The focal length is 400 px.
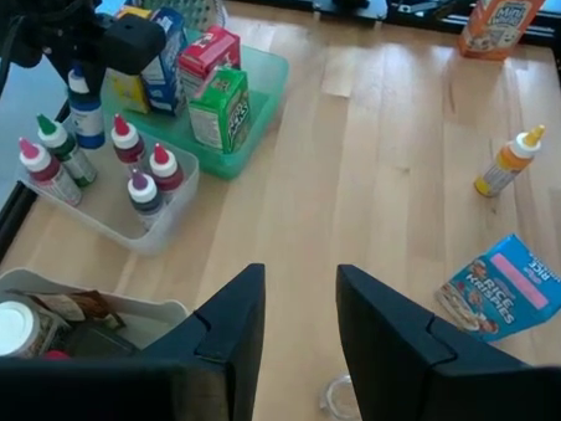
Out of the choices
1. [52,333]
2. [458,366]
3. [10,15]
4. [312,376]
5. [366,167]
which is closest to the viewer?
[458,366]

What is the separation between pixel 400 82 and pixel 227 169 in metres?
0.33

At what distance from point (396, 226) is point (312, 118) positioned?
20.1 centimetres

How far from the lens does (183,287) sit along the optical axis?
46.0 cm

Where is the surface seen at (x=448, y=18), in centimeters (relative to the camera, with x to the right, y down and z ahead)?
(28.6, -32.8, 69.4)

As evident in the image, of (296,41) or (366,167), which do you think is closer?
(366,167)

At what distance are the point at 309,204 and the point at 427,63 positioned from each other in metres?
0.34

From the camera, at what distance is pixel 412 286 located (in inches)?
18.88

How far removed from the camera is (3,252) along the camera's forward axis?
0.46 m

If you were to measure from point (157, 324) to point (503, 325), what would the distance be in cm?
35.2

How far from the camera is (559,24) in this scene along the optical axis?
0.70 m

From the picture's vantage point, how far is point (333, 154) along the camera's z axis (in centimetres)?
56.5

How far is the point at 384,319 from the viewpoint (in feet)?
0.24

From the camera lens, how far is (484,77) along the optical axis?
65.8 centimetres

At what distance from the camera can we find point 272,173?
1.784 feet

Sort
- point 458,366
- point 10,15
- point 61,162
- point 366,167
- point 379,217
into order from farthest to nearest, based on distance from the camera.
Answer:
1. point 366,167
2. point 379,217
3. point 61,162
4. point 10,15
5. point 458,366

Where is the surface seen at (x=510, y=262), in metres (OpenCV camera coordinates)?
(0.203, 0.046, 0.363)

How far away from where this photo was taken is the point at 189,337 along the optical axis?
0.07 metres

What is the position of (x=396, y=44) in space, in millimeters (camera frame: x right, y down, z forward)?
(195, -281, 685)

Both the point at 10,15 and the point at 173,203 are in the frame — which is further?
the point at 173,203

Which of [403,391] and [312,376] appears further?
[312,376]

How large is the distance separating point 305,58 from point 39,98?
4.911 feet

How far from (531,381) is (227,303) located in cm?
5.3
